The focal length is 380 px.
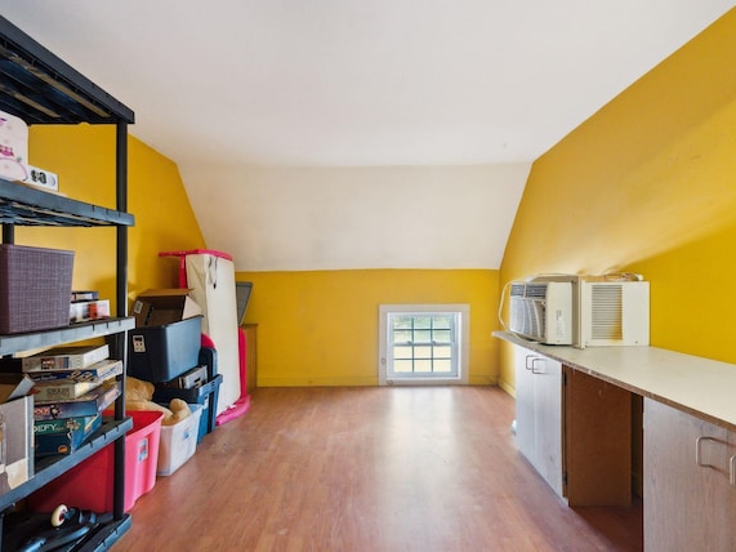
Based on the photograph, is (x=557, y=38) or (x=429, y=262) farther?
(x=429, y=262)

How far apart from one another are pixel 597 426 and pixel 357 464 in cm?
140

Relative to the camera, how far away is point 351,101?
2188mm

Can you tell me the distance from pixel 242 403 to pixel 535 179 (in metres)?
3.34

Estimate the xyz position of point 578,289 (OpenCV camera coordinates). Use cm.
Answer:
(112, 7, 206)

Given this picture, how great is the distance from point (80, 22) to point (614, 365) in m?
2.59

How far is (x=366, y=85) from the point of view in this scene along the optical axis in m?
2.02

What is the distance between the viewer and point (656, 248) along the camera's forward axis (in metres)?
2.00

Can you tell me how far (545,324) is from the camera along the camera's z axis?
2118 mm

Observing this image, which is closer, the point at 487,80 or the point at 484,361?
the point at 487,80

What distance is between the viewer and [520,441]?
8.55ft

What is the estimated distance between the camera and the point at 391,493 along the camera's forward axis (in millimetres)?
2122

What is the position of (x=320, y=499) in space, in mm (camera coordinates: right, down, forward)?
(-259, 1209, 2057)

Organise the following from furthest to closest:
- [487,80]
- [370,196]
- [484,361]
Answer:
1. [484,361]
2. [370,196]
3. [487,80]

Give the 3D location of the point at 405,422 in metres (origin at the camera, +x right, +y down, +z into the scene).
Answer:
(0.31, 1.21, 3.17)

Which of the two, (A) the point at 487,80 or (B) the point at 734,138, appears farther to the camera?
(A) the point at 487,80

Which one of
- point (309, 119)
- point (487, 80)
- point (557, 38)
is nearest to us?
point (557, 38)

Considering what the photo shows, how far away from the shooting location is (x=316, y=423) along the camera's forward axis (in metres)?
3.15

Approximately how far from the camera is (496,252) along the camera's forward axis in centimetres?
414

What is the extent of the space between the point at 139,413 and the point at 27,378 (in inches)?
43.2

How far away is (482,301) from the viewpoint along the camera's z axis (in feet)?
14.2

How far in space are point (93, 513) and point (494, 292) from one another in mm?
3841

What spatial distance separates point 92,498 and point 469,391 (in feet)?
10.8
